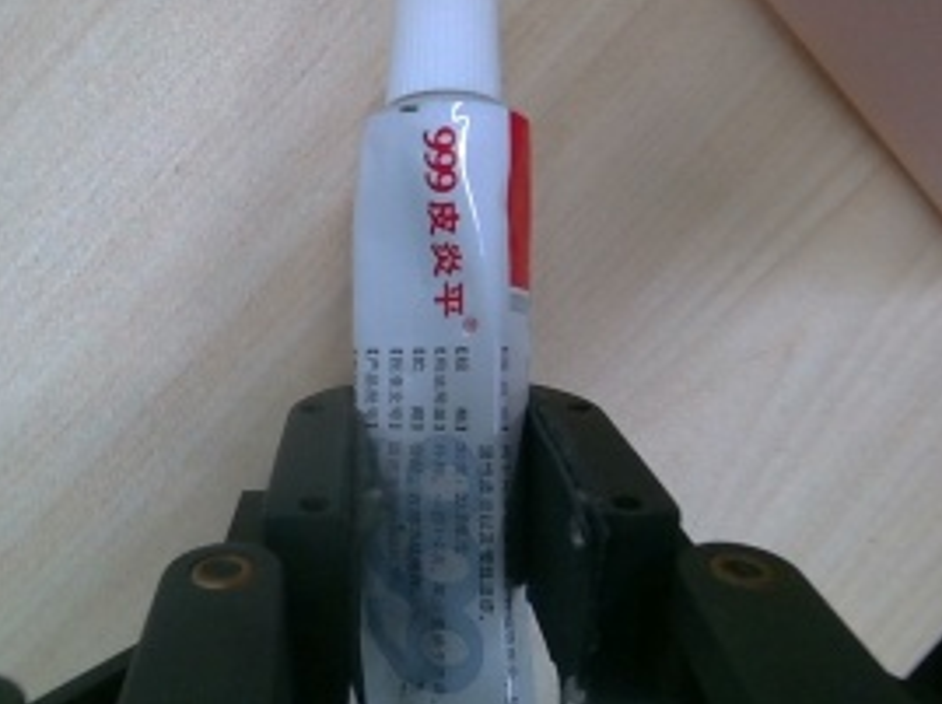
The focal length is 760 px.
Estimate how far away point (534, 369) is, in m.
0.133
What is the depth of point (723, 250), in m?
0.135
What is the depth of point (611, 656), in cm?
7.7
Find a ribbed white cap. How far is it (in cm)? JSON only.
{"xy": [446, 54], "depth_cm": 8.8}
